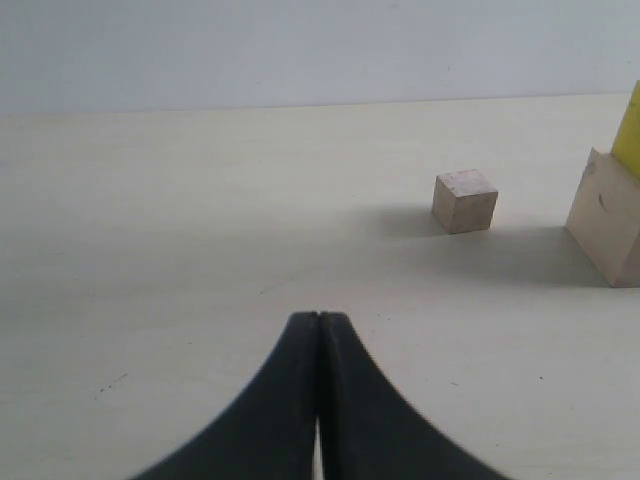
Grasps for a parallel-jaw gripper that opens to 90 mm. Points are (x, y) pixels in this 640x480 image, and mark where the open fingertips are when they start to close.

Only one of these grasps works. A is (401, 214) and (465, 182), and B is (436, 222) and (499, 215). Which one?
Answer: B

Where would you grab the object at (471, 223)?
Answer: [[415, 216], [507, 206]]

